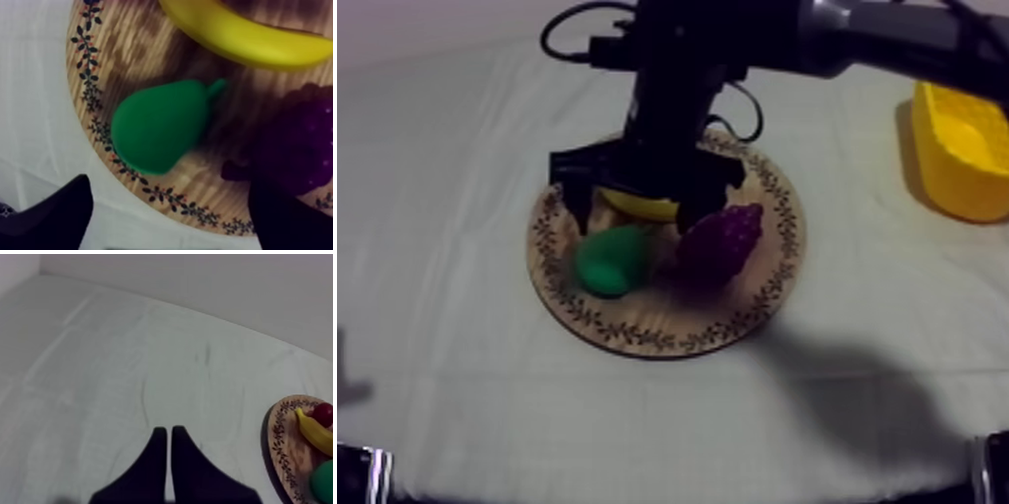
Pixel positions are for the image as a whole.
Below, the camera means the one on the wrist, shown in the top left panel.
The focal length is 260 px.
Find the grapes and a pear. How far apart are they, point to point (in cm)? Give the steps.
Grapes: at (329, 133), depth: about 14.4 cm
Pear: at (159, 126), depth: about 17.0 cm
Gap in the image plane: about 10.8 cm
Depth gap = 17.0 - 14.4 = 2.6 cm
Total distance = sqrt(gap in the image plane^2 + depth gap^2) = sqrt(10.8^2 + 2.6^2) = 11.1 cm
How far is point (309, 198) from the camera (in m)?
0.202
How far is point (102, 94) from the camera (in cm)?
21.9
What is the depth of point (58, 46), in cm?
22.5
